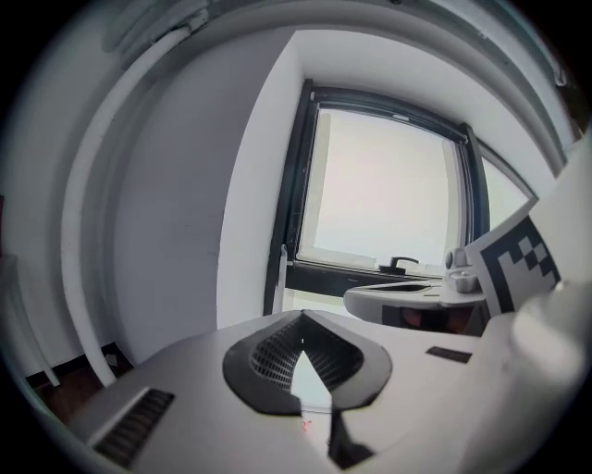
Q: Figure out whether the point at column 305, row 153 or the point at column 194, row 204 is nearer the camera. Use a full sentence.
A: Between the point at column 194, row 204 and the point at column 305, row 153, the one that comes first in depth is the point at column 194, row 204.
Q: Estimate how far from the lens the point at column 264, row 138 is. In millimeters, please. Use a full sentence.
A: The distance between the camera and the point at column 264, row 138 comes out to 274 mm.
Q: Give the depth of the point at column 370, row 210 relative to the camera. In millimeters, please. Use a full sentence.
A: In camera coordinates, the point at column 370, row 210 has a depth of 522 mm.
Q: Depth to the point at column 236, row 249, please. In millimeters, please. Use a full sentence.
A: From where the picture was taken, the point at column 236, row 249 is about 253 mm away.
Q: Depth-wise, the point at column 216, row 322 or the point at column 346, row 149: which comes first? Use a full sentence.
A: Measured from the camera, the closer of the point at column 216, row 322 and the point at column 346, row 149 is the point at column 216, row 322.
